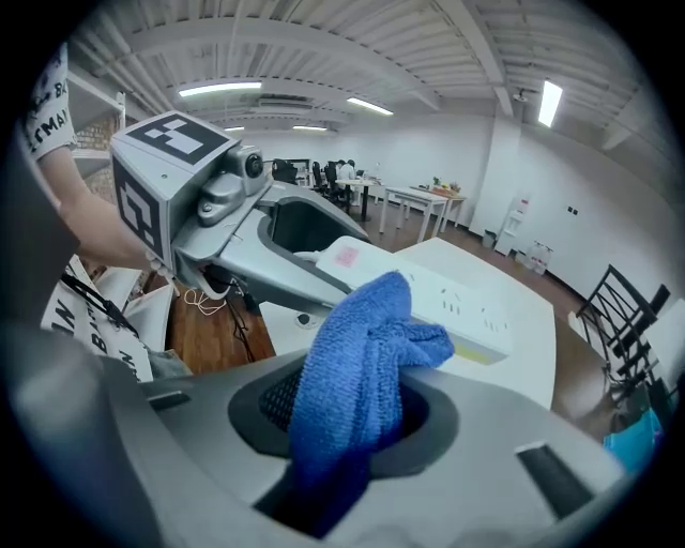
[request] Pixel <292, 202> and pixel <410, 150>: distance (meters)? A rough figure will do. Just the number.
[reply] 4.7
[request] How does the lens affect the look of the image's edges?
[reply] The wide fisheye lens curves the scene and leaves the corners black.
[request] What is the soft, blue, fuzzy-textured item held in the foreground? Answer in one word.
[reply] Cloth
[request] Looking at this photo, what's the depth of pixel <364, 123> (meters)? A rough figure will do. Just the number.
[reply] 3.9
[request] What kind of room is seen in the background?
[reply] An office or workshop
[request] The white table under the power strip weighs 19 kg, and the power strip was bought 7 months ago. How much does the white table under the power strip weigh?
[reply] The white table under the power strip weighs 19 kg.
